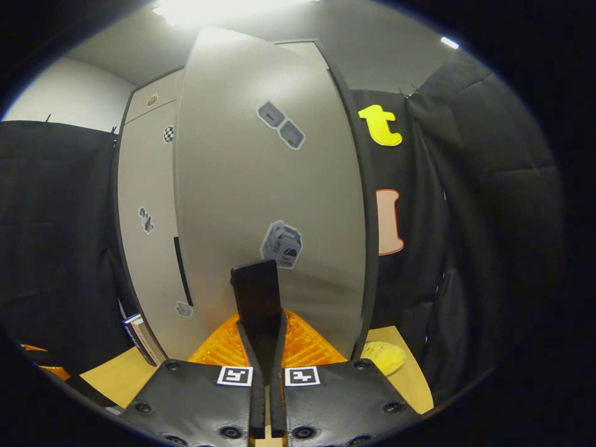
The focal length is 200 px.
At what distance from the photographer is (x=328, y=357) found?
0.249 feet

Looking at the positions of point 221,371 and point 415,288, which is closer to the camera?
point 221,371

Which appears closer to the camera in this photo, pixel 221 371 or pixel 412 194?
pixel 221 371

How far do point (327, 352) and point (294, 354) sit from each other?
17mm

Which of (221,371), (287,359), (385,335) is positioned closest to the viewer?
(221,371)

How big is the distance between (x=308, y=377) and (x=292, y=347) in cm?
3.4

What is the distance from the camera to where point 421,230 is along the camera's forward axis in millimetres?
799

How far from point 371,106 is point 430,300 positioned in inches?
44.30

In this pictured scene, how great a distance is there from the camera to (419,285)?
78.8 centimetres

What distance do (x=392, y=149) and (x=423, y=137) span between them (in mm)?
225

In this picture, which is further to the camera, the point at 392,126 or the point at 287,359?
the point at 392,126

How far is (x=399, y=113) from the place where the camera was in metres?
0.828

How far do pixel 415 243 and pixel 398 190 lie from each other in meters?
0.277

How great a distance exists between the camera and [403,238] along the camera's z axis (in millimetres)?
806

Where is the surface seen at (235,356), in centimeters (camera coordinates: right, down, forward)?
(-2.7, 7.4, 7.4)

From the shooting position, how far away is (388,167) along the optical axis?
81.1 centimetres

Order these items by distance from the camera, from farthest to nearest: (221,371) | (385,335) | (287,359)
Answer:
(385,335) > (287,359) > (221,371)

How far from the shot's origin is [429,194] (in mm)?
792

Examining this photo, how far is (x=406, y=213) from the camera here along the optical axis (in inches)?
31.77

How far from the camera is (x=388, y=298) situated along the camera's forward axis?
81.1 cm

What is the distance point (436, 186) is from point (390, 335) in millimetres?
771

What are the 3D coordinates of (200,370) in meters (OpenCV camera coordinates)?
(-0.035, 0.066, 0.051)

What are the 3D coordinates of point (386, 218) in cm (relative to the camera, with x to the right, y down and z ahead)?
(37.7, -2.4, 79.3)
